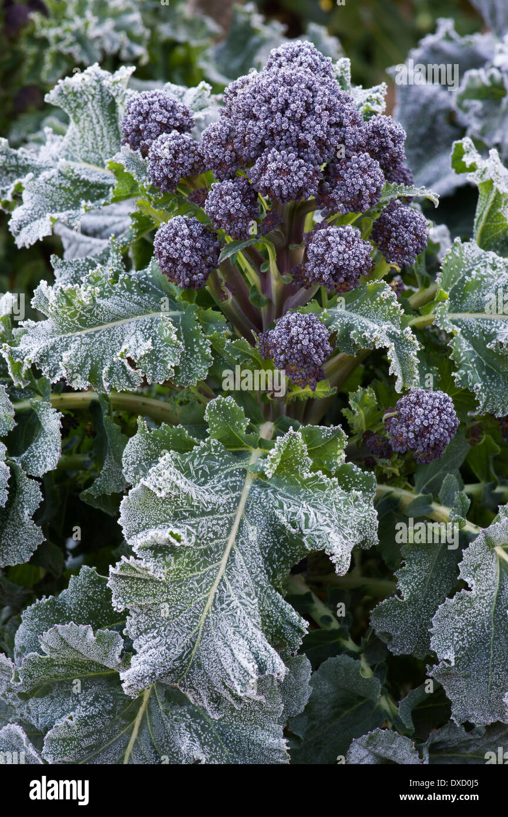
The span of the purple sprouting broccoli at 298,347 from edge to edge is 3.7 centimetres.
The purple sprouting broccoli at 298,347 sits 62.2 centimetres from the camera.
